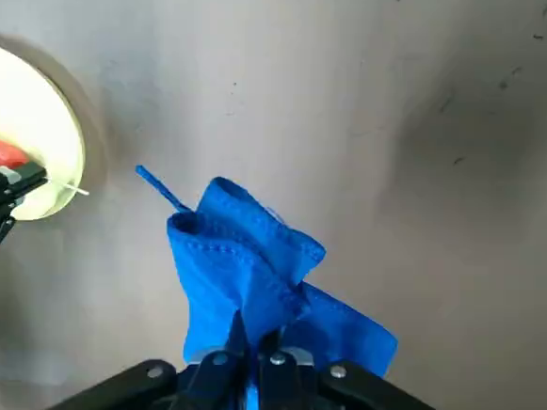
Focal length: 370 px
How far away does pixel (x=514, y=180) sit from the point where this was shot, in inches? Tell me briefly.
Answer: Looking through the camera, pixel (x=514, y=180) is about 13.6 inches away.
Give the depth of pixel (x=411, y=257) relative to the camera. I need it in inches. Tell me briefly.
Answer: In this image, the depth of pixel (x=411, y=257) is roughly 15.6 inches.
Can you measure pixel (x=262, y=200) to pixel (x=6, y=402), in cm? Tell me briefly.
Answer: A string stretched from pixel (x=262, y=200) to pixel (x=6, y=402) would measure 55.0 centimeters.
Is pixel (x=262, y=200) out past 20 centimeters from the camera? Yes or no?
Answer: yes
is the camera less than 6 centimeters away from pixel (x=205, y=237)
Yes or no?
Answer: no
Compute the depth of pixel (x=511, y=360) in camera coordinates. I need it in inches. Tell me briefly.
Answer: From the lens, pixel (x=511, y=360) is about 17.4 inches away.
